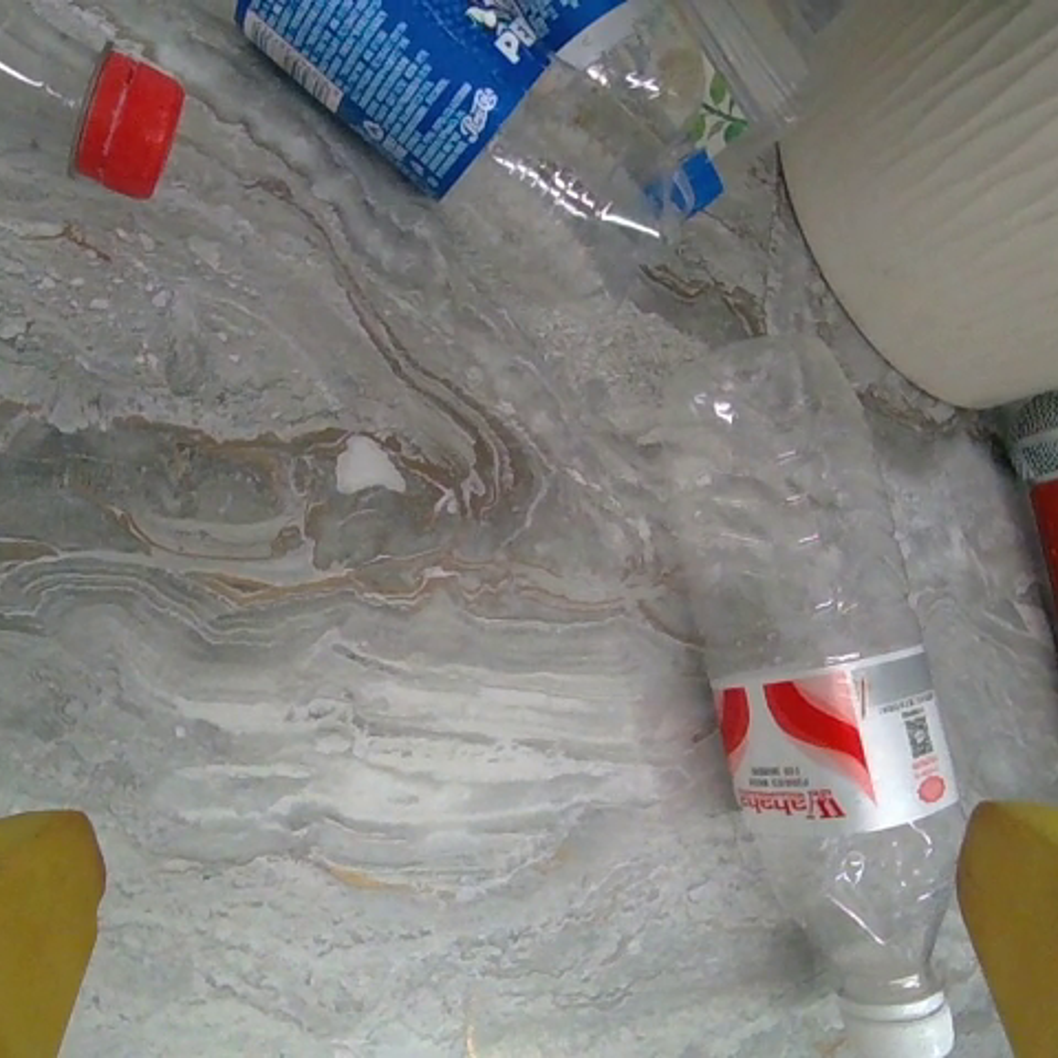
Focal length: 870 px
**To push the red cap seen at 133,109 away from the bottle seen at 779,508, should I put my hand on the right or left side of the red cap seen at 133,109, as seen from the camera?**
right

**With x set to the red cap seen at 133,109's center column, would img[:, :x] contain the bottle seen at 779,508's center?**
no

